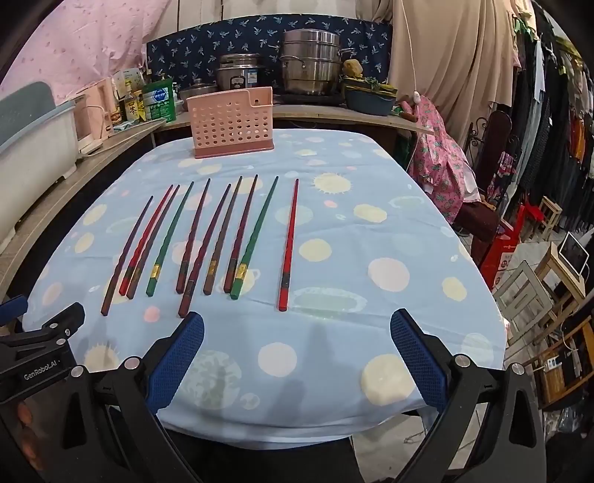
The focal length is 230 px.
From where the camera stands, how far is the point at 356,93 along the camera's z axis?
2.484 ft

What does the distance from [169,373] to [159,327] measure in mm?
136

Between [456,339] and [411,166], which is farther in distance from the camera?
[411,166]

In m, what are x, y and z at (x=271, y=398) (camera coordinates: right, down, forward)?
(-0.020, 0.108, 0.142)

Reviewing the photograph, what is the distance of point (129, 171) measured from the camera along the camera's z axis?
0.445 metres

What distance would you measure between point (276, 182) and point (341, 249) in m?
0.173

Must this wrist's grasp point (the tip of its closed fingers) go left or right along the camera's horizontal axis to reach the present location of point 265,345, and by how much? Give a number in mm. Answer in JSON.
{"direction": "left", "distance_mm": 28}

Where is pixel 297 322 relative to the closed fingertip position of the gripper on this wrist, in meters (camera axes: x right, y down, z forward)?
(-0.002, 0.025, 0.062)

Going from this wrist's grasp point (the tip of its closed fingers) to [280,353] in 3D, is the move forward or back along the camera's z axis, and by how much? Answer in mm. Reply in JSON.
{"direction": "forward", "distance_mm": 40}

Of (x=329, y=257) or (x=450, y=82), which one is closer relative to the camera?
(x=329, y=257)

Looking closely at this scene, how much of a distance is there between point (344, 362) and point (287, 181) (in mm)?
291

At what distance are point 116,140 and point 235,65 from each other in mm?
627

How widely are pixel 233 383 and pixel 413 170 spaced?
1089mm

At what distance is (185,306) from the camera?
0.192m

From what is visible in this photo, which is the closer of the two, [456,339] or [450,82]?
[456,339]

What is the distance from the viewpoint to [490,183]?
974 millimetres

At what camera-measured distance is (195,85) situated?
784mm

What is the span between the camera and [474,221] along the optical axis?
841 mm

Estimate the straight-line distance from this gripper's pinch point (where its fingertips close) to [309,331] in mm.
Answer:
65

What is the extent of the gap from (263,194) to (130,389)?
0.319 m

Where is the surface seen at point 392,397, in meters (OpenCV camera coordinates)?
(0.073, 0.114, 0.140)

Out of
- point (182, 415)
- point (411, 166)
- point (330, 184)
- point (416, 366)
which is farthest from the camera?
point (411, 166)

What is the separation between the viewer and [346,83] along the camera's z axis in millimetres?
773

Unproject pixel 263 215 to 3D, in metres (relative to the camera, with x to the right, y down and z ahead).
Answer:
(-0.046, -0.045, 0.298)

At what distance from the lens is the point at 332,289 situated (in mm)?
216

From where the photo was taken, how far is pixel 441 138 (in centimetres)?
83.6

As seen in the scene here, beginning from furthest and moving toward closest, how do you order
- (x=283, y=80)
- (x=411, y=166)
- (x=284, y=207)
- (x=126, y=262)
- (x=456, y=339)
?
1. (x=411, y=166)
2. (x=283, y=80)
3. (x=284, y=207)
4. (x=126, y=262)
5. (x=456, y=339)
